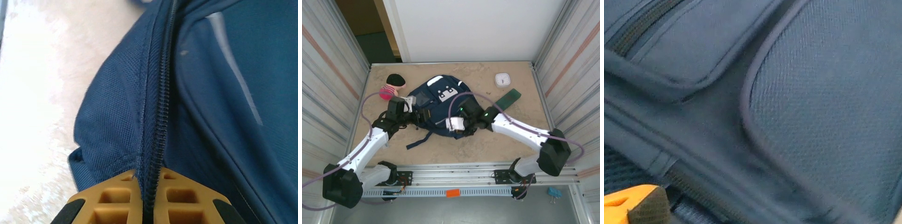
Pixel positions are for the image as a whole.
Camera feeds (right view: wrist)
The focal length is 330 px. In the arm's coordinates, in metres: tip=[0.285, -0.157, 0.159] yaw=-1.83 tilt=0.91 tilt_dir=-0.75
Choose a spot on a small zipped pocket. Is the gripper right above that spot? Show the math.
Small zipped pocket: pixel (702, 18)
Where the gripper would land: (696, 189)
Error right in the picture ≈ -0.007 m
Error up in the picture ≈ 0.088 m
Picture right, in the arm's axes = (cos(yaw), sin(yaw)) = (cos(-1.83), sin(-1.83)) = (-0.256, -0.967)
Picture up, in the arm's axes = (-sin(yaw), cos(yaw)) = (0.967, -0.256)
Move = error right × picture right + error up × picture up = -0.007 × (-0.256, -0.967) + 0.088 × (0.967, -0.256) = (0.087, -0.016) m
Target = tip + move = (0.285, -0.157) + (0.087, -0.016) = (0.372, -0.173) m
Length of the move = √(0.087² + (-0.016)²) = 0.088 m
Lined up (within 0.02 m)? 0.088 ≥ 0.02, so no
